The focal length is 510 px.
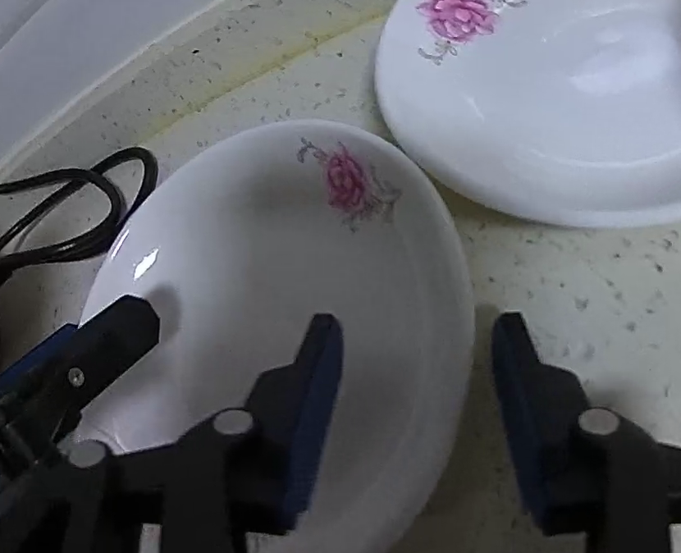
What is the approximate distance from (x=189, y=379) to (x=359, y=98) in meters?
0.144

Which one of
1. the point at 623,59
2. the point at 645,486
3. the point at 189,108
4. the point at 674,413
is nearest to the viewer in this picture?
the point at 645,486

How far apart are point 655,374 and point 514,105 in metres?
0.121

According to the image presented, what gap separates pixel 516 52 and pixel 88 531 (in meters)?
0.218

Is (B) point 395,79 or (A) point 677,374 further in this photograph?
(B) point 395,79

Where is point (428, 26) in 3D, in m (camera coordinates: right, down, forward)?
(0.036, -0.107, 0.195)

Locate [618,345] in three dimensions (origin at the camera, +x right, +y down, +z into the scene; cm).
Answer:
(8.6, 2.4, 14.1)

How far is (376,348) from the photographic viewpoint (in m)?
0.167

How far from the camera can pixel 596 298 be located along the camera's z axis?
0.150 metres

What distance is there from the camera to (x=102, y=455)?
0.249 feet

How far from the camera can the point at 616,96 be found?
0.172m

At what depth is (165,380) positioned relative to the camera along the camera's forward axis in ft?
0.668

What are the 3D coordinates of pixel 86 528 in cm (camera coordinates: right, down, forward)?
(-3.8, 3.7, 6.0)

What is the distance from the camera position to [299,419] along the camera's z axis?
8.7 centimetres

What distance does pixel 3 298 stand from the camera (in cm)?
32.5

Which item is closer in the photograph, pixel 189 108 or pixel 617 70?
pixel 617 70

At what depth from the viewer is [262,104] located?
23.0 centimetres

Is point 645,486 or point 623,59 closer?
point 645,486

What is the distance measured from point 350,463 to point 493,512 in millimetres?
47

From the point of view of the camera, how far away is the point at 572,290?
0.508ft

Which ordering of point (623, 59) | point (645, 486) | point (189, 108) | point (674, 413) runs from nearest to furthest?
1. point (645, 486)
2. point (674, 413)
3. point (623, 59)
4. point (189, 108)

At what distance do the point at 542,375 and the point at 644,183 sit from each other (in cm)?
10.6

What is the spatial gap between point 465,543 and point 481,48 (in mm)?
191
